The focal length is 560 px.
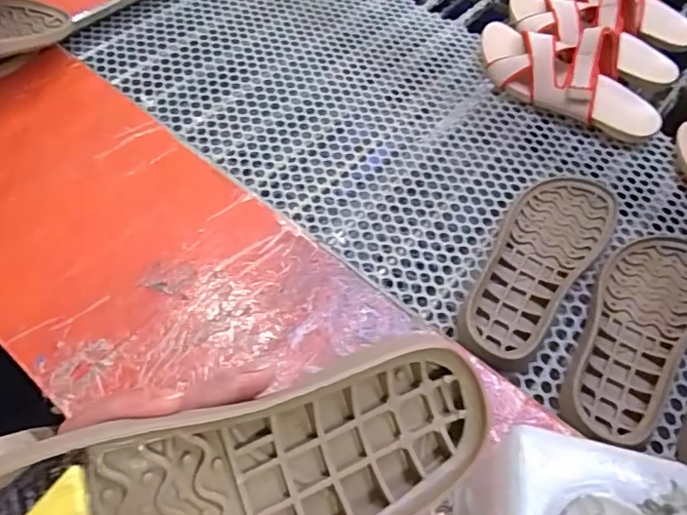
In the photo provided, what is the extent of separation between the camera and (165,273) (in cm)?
47.7

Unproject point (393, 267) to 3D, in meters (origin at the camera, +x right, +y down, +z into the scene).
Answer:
(0.050, 0.009, 0.545)

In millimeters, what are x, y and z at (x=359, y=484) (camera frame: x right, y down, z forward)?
(8, 110, 277)

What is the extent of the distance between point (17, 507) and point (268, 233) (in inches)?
12.46

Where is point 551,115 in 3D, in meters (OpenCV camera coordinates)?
(0.254, -0.174, 0.662)

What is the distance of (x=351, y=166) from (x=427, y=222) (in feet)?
0.354

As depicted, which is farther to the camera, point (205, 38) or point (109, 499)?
point (205, 38)

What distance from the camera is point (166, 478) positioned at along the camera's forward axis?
0.237m

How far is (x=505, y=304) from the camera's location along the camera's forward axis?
52.0 centimetres

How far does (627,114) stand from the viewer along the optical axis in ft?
2.097

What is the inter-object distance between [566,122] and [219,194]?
0.421m

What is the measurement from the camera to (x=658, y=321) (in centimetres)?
51.9

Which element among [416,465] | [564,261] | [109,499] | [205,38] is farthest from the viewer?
[205,38]

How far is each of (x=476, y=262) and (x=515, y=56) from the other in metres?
0.296

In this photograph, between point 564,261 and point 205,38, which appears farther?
point 205,38

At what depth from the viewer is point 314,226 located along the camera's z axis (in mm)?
566

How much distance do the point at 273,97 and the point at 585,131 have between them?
14.92 inches

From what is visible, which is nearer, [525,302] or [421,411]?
[421,411]

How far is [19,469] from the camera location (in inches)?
8.46

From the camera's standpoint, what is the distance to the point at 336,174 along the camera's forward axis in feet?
1.979

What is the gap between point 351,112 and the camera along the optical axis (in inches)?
25.95

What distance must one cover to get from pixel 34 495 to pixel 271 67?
1.928 feet

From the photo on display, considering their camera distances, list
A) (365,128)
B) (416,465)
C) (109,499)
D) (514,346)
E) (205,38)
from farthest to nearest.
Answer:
1. (205,38)
2. (365,128)
3. (514,346)
4. (416,465)
5. (109,499)
